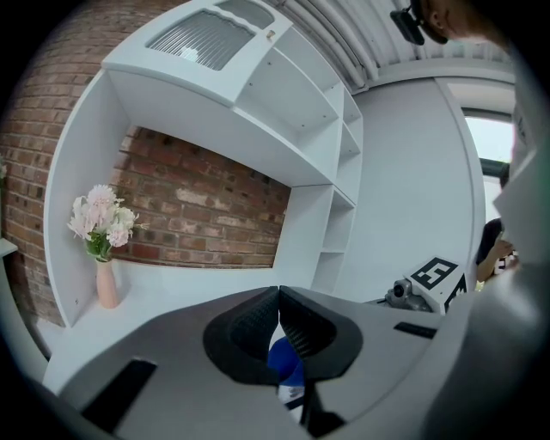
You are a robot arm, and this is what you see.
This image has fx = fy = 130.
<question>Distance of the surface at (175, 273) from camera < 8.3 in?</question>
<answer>No.</answer>
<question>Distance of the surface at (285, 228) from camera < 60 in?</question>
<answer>Yes.</answer>
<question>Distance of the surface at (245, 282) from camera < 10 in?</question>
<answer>No.</answer>
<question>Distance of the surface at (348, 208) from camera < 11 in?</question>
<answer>No.</answer>
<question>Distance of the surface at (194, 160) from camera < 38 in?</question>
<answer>Yes.</answer>
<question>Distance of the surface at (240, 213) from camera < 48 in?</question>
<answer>Yes.</answer>
